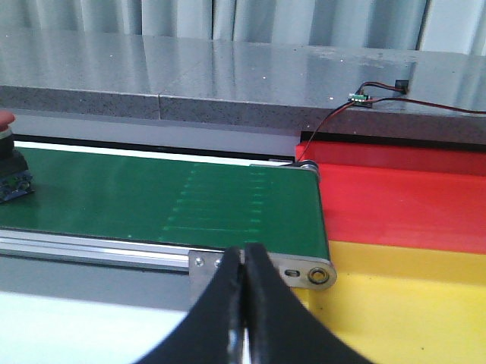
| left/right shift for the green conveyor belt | 4.9 centimeters to the left. |
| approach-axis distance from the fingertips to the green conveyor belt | 21.8 centimeters. |
